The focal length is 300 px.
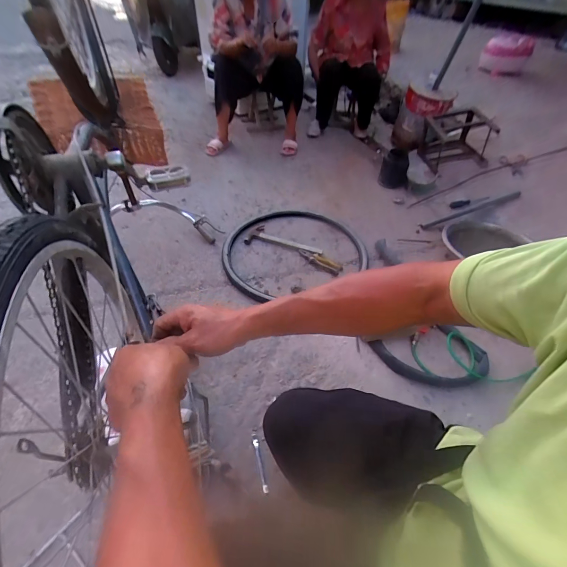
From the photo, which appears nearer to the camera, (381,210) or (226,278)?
(226,278)

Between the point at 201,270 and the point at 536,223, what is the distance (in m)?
1.59

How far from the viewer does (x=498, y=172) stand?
5.593 feet

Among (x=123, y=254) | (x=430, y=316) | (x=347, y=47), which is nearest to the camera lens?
(x=430, y=316)

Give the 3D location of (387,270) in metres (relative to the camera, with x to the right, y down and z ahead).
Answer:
(0.134, -0.017, 0.388)

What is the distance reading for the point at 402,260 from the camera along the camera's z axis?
51.75 inches

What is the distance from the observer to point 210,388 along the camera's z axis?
839 millimetres

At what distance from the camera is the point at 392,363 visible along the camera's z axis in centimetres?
92.6

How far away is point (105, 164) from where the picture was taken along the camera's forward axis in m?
0.50

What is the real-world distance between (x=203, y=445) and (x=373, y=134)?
94.86 inches

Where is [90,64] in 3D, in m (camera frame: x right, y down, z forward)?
(-0.554, -0.629, 0.865)

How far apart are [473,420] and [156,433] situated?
0.91 m

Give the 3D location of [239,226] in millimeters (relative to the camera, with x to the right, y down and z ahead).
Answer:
(-198, -256, 1350)

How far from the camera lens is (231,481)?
0.69 meters

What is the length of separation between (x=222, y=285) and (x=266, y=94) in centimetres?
164.0

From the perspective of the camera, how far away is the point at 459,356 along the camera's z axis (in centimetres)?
91.2

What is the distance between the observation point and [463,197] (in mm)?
1653

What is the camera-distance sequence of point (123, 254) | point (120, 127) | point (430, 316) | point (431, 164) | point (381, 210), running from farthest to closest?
1. point (431, 164)
2. point (381, 210)
3. point (120, 127)
4. point (123, 254)
5. point (430, 316)

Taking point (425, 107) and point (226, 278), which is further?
point (425, 107)

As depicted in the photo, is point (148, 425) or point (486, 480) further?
point (486, 480)

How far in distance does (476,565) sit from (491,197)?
1744 millimetres

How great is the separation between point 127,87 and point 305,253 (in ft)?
2.75

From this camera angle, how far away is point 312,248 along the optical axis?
1.32m
